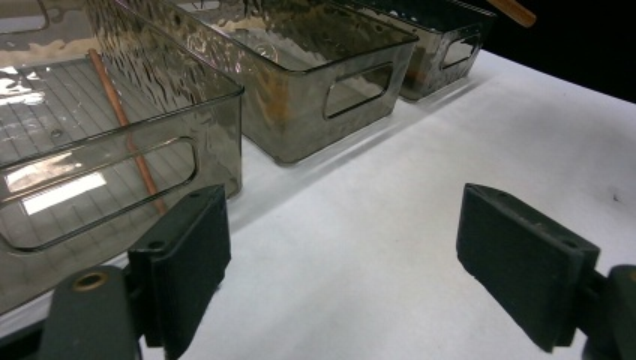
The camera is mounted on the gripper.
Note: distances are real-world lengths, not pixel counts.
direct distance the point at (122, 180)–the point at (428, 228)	184 mm.
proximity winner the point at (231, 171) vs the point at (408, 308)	The point at (408, 308).
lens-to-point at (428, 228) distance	222 mm.
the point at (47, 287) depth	151 mm.
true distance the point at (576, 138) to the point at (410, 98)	184 mm.
